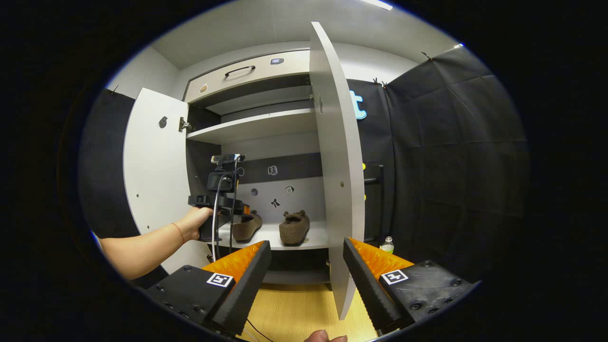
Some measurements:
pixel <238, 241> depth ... 467 mm
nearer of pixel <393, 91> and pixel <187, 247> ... pixel <187, 247>
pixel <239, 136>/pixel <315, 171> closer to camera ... pixel <239, 136>
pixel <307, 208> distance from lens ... 723 mm
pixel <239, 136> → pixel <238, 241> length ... 474 mm
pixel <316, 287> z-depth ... 507 mm
